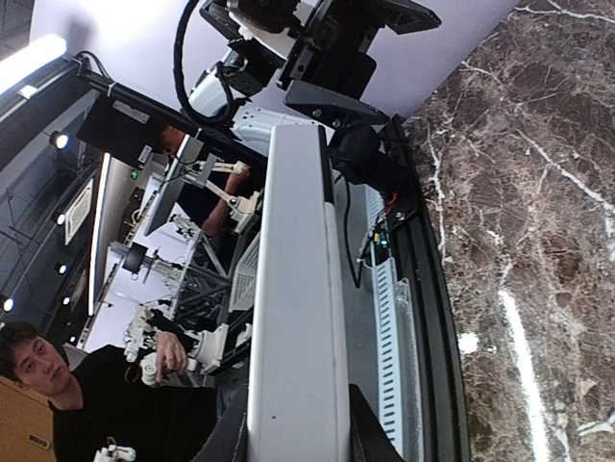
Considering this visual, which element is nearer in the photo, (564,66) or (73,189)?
(564,66)

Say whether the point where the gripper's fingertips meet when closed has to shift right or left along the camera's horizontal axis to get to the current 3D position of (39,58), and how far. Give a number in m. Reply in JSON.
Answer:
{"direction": "left", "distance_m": 0.536}

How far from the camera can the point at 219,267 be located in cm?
377.5

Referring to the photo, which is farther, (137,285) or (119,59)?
(137,285)

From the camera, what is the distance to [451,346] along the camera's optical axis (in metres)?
0.330

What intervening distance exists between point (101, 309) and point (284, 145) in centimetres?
359.5

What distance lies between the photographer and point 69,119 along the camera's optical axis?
10.447ft

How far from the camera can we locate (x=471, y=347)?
0.304 metres

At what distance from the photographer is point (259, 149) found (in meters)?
0.782

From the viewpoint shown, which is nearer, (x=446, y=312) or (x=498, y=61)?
(x=446, y=312)

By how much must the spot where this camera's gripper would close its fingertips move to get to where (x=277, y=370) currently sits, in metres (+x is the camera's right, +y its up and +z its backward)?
(-0.006, 0.018, 0.017)

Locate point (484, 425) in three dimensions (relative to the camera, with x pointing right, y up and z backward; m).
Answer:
(0.179, -0.186, -0.243)

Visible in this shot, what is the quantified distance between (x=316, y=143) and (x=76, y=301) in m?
5.460

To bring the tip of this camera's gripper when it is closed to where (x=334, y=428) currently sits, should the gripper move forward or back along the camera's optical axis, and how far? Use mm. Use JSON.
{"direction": "back", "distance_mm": 27}

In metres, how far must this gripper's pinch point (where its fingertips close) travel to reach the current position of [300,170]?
0.081

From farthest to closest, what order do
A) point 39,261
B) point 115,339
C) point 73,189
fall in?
1. point 73,189
2. point 39,261
3. point 115,339

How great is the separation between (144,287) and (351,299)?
10.716ft

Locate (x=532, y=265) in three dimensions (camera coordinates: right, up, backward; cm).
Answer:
(23.9, -3.4, -27.7)

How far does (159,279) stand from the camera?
321.3cm

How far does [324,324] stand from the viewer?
0.084m

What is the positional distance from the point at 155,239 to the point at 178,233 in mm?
340

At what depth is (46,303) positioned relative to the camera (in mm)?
3847

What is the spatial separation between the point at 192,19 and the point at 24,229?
14.415 feet

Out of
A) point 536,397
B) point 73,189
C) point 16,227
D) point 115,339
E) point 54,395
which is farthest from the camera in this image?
point 73,189

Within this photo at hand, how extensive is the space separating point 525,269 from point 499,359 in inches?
3.78

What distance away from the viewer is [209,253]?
3.786 meters

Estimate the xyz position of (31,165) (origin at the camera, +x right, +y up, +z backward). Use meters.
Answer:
(-3.311, 0.825, -3.096)
